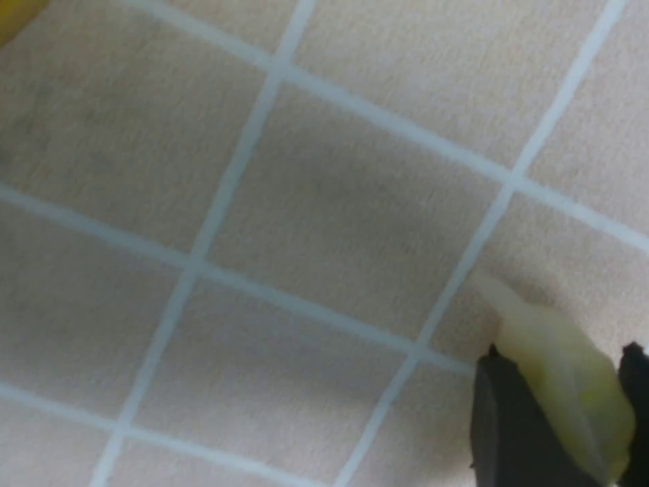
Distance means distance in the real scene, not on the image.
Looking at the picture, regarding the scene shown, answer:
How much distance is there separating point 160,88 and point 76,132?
1.7 cm

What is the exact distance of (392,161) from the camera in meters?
0.117

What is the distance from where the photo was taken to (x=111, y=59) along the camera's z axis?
0.105m

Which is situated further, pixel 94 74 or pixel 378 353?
pixel 378 353

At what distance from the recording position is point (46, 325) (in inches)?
4.68

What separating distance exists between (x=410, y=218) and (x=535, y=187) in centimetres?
2.6

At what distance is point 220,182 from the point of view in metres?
0.114

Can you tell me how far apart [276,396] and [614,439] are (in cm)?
6.4

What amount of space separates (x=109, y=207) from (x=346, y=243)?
0.147 feet

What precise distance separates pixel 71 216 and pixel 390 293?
0.207ft

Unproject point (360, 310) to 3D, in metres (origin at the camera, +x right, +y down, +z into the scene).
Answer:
(0.007, 0.014, 0.126)

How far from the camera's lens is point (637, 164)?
123 mm

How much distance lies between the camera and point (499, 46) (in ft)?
0.369

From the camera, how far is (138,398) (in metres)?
0.126

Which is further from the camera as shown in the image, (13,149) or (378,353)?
(378,353)

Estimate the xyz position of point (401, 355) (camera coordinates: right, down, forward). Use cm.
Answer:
(1.6, 2.4, 13.0)

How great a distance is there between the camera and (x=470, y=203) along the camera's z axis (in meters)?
0.121

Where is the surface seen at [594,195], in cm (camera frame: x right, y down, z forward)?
(5.4, -1.0, 12.4)

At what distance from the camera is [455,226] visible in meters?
0.122

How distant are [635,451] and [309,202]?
70 mm

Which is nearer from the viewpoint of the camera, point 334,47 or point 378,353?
point 334,47
